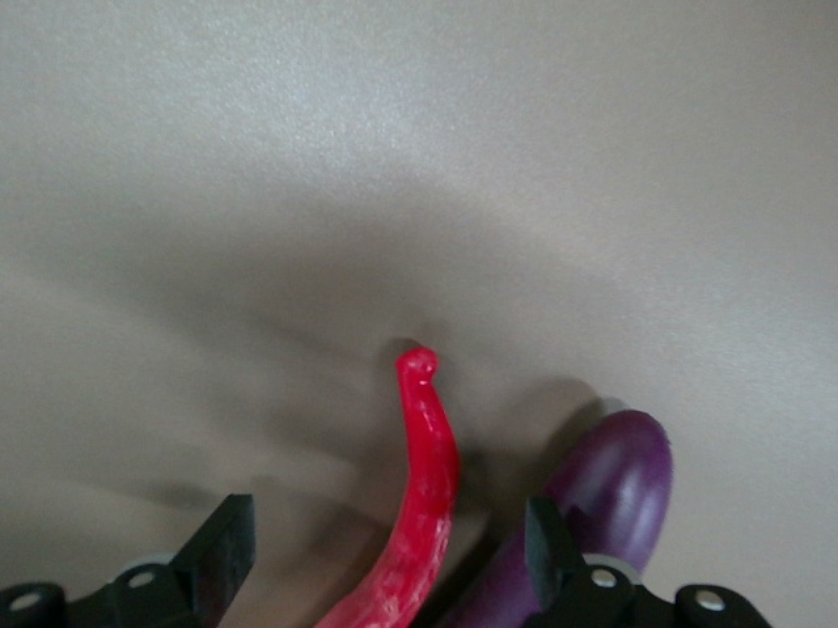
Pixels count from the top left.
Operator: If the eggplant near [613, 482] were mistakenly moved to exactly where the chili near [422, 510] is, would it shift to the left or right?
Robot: left
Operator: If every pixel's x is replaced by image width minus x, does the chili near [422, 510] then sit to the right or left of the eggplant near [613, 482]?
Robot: right
